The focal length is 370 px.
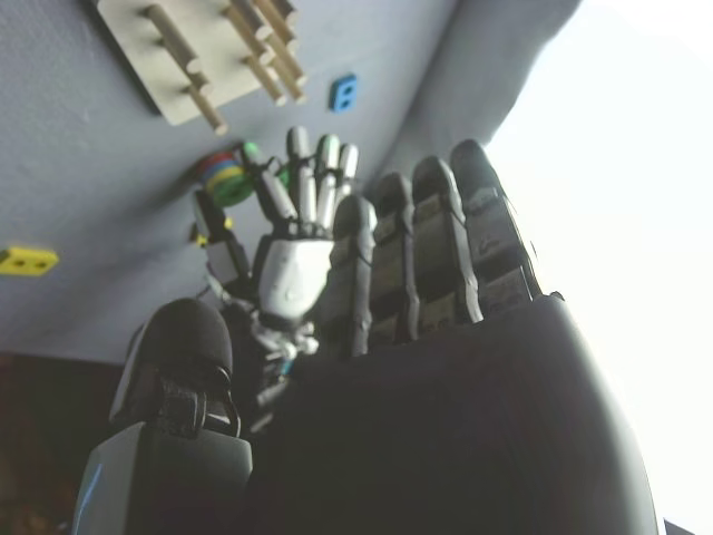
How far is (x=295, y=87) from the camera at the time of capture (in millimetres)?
243

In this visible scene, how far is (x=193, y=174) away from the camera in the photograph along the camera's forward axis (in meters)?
0.335

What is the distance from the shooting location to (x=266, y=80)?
236 millimetres

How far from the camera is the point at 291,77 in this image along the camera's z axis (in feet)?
0.787

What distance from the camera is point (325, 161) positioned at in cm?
32.7

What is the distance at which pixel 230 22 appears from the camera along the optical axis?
22.2 centimetres

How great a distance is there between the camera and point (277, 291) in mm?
275

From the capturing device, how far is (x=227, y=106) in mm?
308

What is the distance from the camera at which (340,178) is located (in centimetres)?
32.9

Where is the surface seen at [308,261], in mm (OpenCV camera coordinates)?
(-56, -18, 280)
